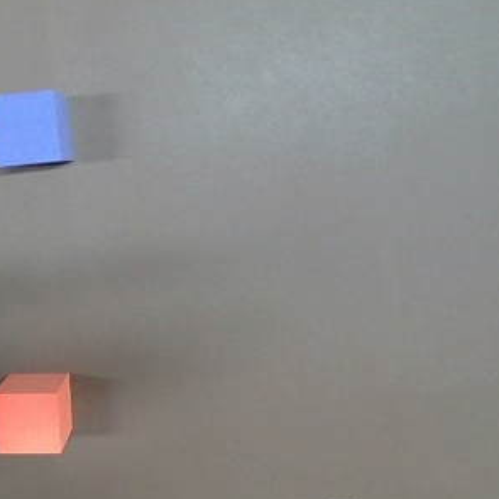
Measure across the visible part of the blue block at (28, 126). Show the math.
Actual size ≈ 6.0 cm
Edges: (25, 94), (33, 164)
Apparent size = √((33 - 25)² + (164 - 94)²) = 70 px
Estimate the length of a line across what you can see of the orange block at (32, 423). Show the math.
Actual size ≈ 7.5 cm
Edges: (32, 374), (32, 452)
Apparent size = 452 - 374 = 78 px
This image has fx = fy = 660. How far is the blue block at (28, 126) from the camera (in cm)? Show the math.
Distance = focal length × actual size / apparent size = 660 × 6.0 / 70 = 56.6 cm
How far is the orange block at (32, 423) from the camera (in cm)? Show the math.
Distance = focal length × actual size / apparent size = 660 × 7.5 / 78 = 63.5 cm
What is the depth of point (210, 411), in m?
0.669
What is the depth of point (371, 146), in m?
0.611
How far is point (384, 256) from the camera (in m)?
0.631
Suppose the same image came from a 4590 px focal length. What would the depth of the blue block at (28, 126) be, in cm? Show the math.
Distance = focal length × actual size / apparent size = 4590 × 6.0 / 70 = 393.4 cm
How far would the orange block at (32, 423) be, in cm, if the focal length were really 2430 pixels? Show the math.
Distance = focal length × actual size / apparent size = 2430 × 7.5 / 78 = 233.7 cm
